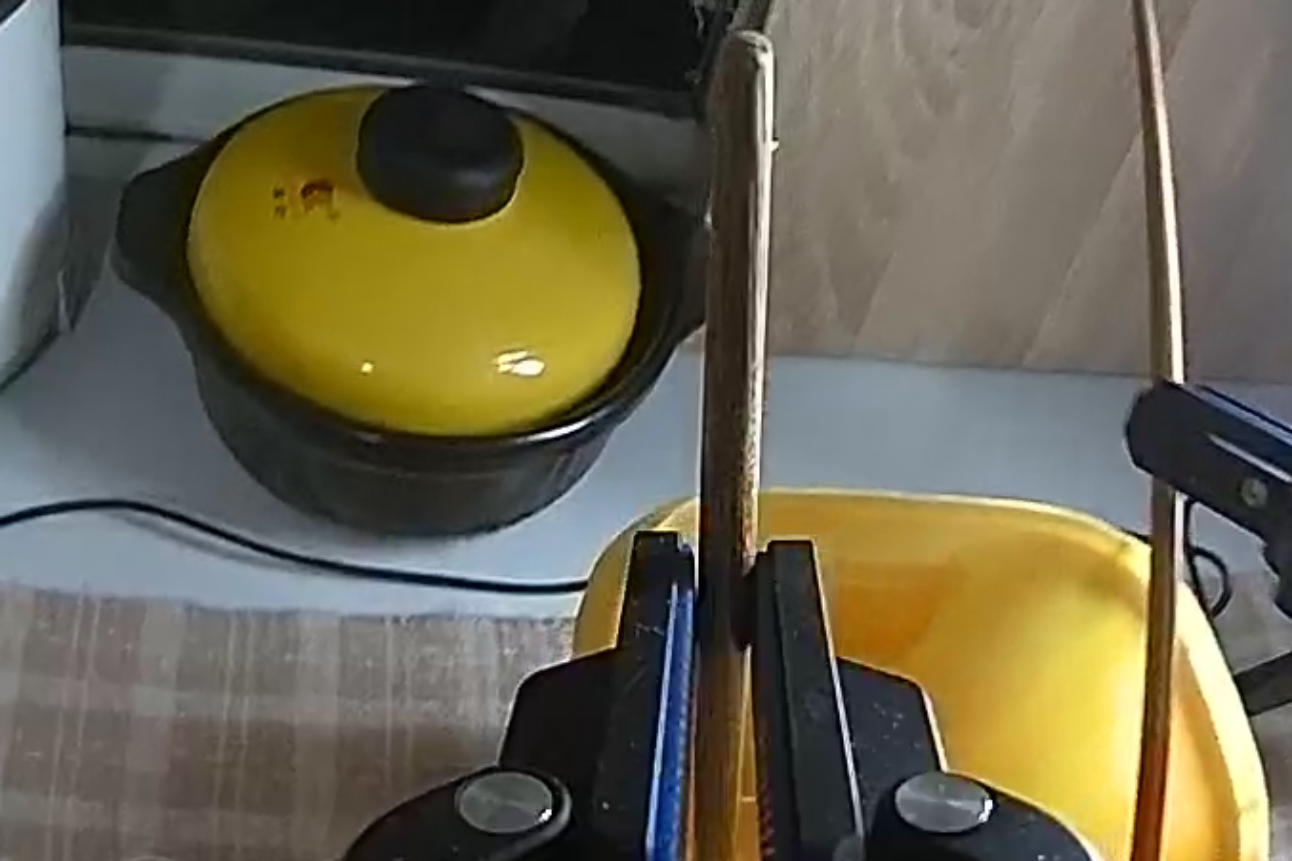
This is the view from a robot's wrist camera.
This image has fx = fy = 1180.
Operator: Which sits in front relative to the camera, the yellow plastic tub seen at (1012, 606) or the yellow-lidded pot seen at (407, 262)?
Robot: yellow plastic tub
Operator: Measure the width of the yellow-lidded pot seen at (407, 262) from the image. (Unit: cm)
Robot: 14.1
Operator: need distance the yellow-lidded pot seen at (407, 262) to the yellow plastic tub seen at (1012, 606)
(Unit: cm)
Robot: 18.8
